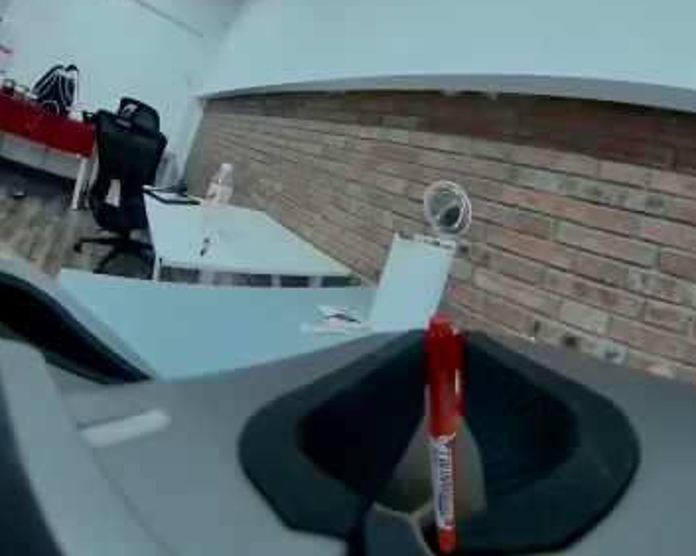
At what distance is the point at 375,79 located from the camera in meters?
0.887

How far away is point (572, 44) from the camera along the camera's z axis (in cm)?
38.4

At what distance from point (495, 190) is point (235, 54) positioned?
271.9 centimetres

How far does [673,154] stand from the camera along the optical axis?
0.344 m

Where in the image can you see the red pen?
[442,411]

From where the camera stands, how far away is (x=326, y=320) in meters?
0.645

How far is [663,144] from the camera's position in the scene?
0.357 meters

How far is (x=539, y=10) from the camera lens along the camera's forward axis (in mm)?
427

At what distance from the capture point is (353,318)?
0.682 m

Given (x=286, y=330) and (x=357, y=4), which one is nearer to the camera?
(x=286, y=330)

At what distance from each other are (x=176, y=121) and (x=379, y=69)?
3337mm

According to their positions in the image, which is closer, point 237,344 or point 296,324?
point 237,344

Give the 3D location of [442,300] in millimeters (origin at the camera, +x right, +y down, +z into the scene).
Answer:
(252, 69, 804)

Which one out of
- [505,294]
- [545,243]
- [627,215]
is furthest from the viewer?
[505,294]

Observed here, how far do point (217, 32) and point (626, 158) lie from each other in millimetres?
4183

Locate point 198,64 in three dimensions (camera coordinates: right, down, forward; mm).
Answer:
(-1940, -2295, 2937)

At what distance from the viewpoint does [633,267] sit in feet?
1.456

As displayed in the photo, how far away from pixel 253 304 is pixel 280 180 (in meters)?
1.035
